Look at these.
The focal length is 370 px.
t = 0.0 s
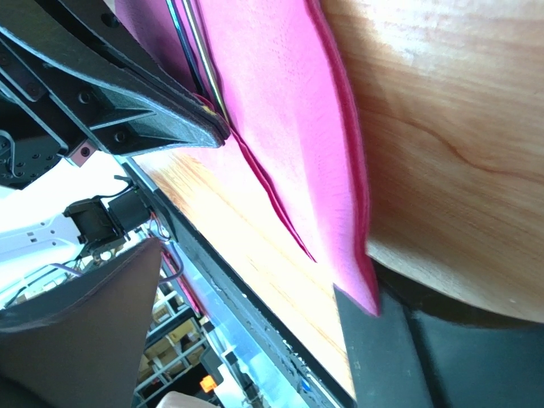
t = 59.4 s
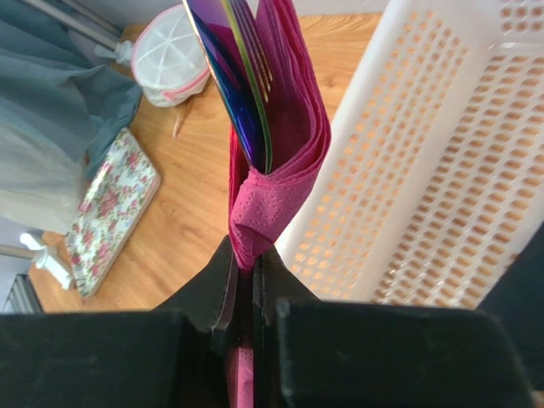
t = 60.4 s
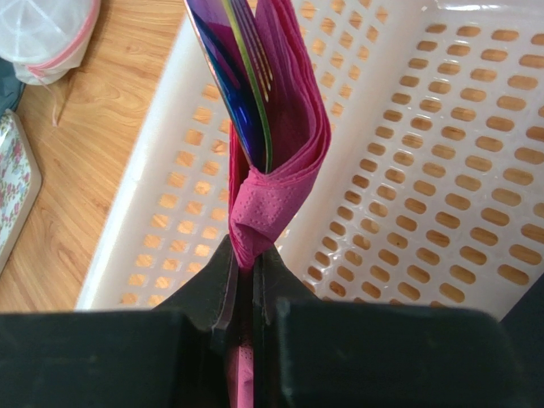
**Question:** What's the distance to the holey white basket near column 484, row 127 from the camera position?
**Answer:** Approx. 17.4 cm.

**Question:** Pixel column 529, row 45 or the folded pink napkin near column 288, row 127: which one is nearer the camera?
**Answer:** The folded pink napkin near column 288, row 127.

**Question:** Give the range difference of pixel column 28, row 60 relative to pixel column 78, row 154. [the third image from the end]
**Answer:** Approx. -4.1 cm.

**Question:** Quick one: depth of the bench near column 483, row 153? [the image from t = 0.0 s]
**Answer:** Approx. 8.7 cm.

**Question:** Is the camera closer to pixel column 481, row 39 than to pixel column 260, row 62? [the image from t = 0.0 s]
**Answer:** Yes.

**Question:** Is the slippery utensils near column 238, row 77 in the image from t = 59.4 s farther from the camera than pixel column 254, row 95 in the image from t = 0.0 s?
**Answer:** No.

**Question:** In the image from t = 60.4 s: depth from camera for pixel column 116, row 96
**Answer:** Approx. 38.8 cm.

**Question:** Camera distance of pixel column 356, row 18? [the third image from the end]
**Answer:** Approx. 9.4 cm.

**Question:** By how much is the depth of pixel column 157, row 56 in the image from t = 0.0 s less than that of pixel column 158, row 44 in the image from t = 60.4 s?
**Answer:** 13.1 cm.

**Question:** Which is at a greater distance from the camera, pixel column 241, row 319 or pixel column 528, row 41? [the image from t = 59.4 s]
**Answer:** Pixel column 528, row 41.

